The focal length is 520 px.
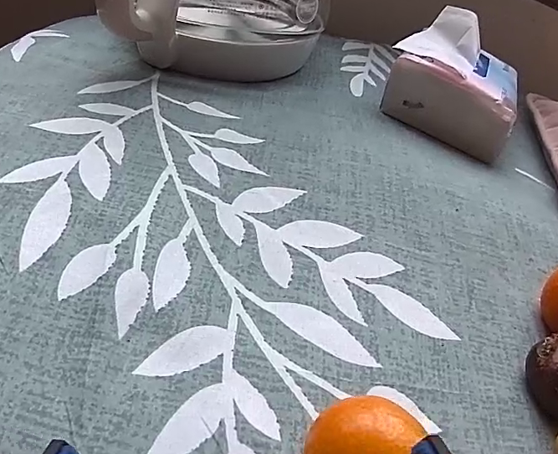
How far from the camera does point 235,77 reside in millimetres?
359

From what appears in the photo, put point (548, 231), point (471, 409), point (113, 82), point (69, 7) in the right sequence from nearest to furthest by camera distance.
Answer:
point (471, 409) → point (548, 231) → point (113, 82) → point (69, 7)

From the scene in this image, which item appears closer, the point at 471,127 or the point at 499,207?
the point at 499,207

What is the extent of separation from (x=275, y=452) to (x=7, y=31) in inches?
23.72

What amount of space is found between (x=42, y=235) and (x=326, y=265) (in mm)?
118

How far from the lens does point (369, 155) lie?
0.290 m

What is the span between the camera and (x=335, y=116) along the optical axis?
0.333m

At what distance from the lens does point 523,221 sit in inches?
11.02

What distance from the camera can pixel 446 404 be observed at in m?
0.174

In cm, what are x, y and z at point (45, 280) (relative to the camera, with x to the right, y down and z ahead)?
(-8.5, 1.8, 17.5)

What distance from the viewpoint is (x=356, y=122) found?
33.0 cm

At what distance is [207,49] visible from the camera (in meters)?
0.341

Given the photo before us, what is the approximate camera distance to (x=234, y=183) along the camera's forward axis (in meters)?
0.246

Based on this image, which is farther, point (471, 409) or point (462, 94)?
point (462, 94)

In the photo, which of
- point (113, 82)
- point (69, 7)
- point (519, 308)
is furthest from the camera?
point (69, 7)

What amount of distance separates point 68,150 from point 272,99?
0.495 ft

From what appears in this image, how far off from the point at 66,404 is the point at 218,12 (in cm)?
29.5

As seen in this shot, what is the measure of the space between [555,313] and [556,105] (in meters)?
0.292

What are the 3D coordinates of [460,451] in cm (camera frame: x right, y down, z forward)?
(6.5, 7.6, 15.9)

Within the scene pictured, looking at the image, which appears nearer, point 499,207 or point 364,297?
point 364,297

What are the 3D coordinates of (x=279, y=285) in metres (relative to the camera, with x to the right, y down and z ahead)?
(0.000, 0.023, 0.203)

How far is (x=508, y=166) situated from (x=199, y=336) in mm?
279

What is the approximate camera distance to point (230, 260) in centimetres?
20.7
